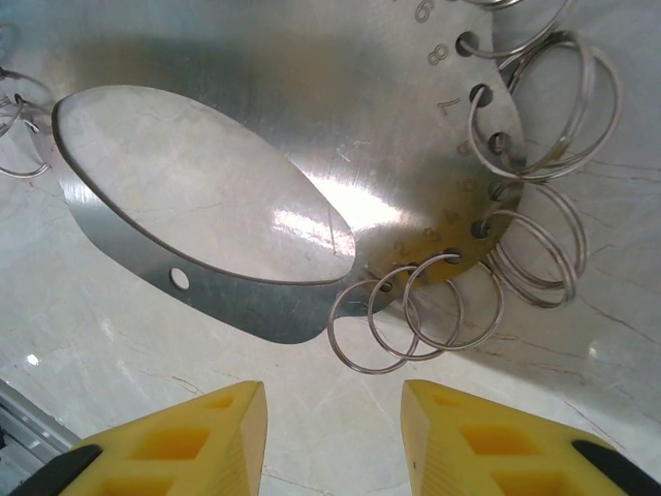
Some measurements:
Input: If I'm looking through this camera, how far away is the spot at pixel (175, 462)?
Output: Roughly 6.1cm from the viewpoint.
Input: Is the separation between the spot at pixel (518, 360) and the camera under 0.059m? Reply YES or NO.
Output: NO
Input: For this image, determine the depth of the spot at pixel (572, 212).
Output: It's roughly 8.1cm from the lens.
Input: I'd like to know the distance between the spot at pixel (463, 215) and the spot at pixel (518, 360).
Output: Approximately 3.8cm.
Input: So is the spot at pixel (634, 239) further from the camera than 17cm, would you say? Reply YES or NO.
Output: NO
